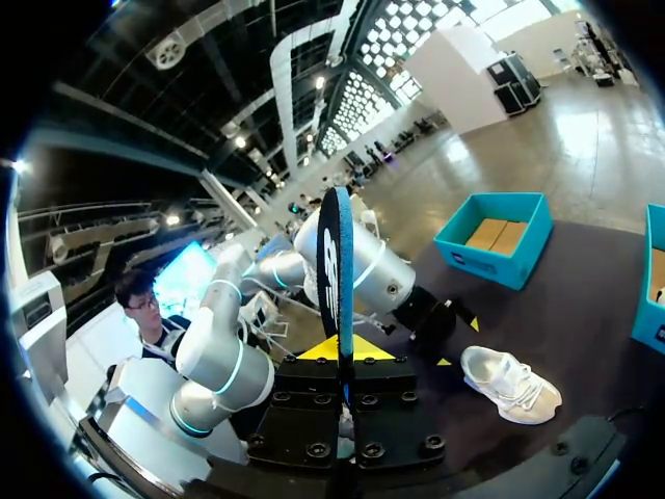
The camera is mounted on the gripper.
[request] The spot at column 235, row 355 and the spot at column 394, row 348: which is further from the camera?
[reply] The spot at column 394, row 348.
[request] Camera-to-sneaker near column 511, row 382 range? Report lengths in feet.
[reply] 0.9 ft.
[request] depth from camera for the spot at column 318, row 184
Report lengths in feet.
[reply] 24.6 ft.
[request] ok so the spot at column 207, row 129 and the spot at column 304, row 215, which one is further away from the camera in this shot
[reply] The spot at column 207, row 129.
